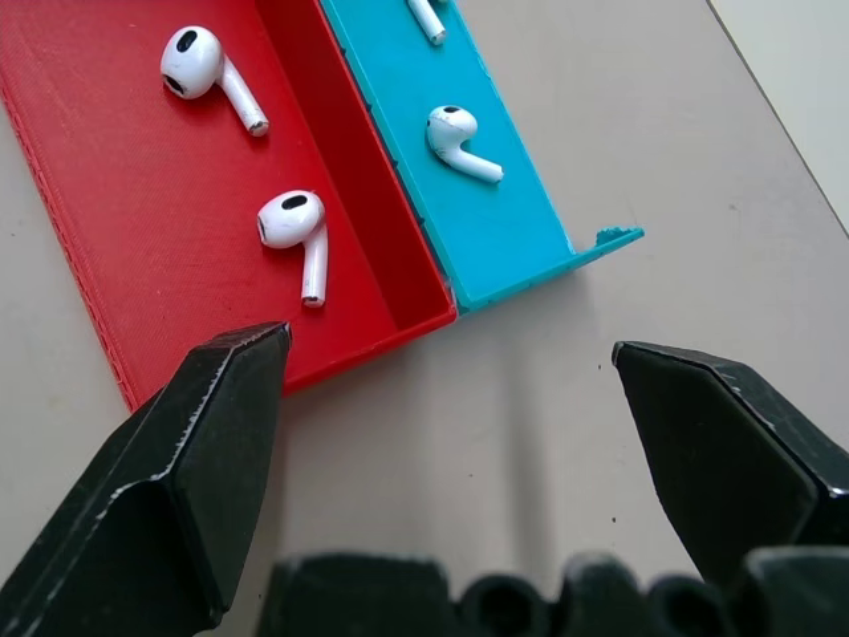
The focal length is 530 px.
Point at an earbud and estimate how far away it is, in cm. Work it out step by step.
Pixel: (453, 125)
Endpoints: (439, 108), (478, 179)
Apparent span = √((478 − 439)² + (179 − 108)²) = 81 px
Physical span ≈ 2.4 cm
Depth = focal length × physical span ÷ apparent span = 530 × 2.4 ÷ 81 = 15.7 cm
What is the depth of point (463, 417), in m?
0.149
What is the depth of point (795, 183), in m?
0.253
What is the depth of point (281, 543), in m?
0.120
